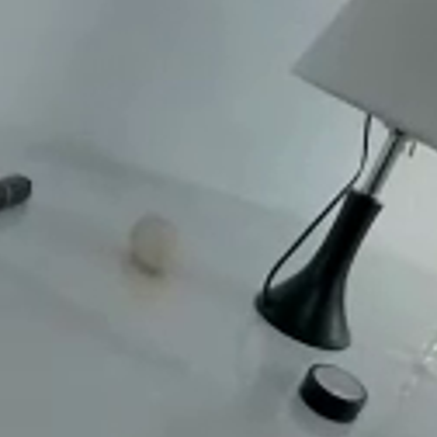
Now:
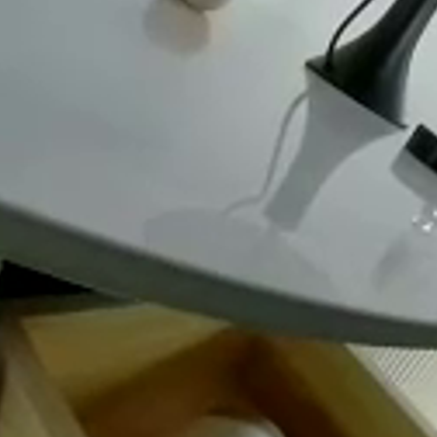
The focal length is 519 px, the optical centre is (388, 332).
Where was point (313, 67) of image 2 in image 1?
[257, 303]
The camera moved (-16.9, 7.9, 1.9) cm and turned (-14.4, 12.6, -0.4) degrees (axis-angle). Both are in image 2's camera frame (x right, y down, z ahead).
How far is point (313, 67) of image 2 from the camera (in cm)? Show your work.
Match in image 1: (257, 303)
Lens distortion: too large to triangulate
Depth by eye: about 40.8 cm
